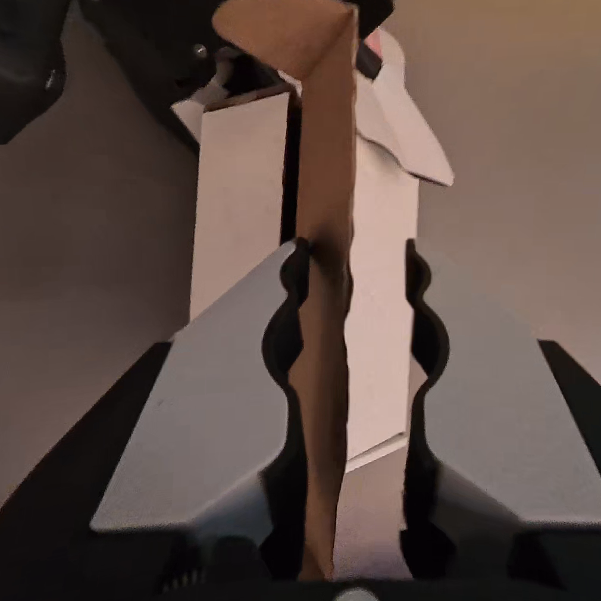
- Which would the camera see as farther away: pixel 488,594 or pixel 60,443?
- Pixel 60,443.
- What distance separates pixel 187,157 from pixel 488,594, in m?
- 0.270 metres.
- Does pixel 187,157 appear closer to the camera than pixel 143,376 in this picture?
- No.
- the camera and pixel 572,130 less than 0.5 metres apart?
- Yes.
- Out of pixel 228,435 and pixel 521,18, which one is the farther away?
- Pixel 521,18.
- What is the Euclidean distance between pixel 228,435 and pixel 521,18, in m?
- 0.334 metres.
